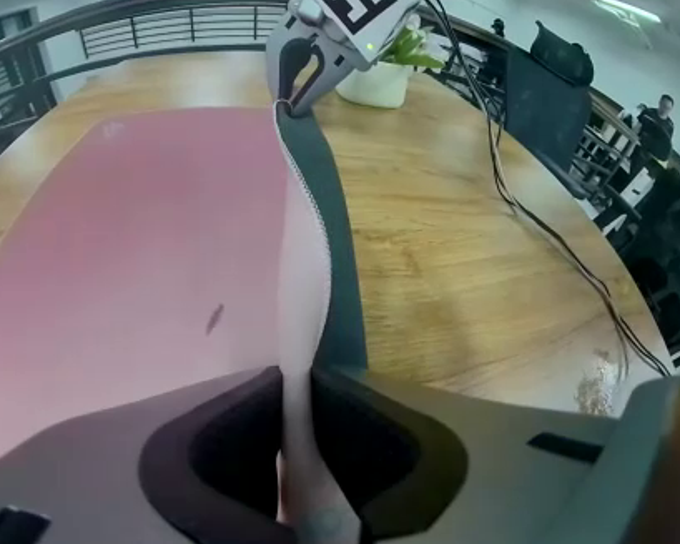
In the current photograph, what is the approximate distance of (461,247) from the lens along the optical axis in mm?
225

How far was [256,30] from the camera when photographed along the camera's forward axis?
4.433 m

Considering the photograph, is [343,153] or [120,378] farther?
[343,153]

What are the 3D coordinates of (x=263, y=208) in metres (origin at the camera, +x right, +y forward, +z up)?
(-0.058, 0.181, 0.048)

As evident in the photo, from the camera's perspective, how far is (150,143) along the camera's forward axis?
21.1 cm

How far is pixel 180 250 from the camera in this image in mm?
150

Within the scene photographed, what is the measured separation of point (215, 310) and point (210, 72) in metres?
0.553

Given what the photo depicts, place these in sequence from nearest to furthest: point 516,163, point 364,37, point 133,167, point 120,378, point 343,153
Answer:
point 120,378 < point 364,37 < point 133,167 < point 343,153 < point 516,163

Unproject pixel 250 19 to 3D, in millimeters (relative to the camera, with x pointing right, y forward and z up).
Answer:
(-1963, 4137, 6267)

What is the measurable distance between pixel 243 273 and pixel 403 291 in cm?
11.1

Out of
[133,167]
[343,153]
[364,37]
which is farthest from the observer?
[343,153]

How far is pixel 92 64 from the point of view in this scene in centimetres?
50.7

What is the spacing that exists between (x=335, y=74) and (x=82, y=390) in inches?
13.24

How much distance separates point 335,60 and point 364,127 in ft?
0.466

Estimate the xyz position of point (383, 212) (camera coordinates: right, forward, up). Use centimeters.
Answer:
(4.0, 22.5, 5.4)

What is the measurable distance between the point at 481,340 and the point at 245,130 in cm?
30.3

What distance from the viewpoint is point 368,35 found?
153 millimetres

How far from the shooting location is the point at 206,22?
3.872 metres

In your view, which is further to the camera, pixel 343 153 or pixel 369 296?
pixel 343 153

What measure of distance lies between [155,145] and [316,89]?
19.2 cm

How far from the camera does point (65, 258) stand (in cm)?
12.2

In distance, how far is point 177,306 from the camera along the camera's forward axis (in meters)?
0.134

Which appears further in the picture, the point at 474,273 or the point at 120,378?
the point at 474,273
